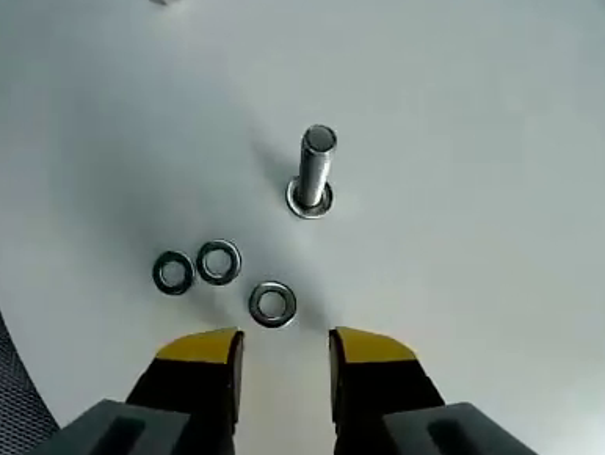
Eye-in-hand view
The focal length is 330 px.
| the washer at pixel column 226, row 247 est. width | 0.019 meters. |
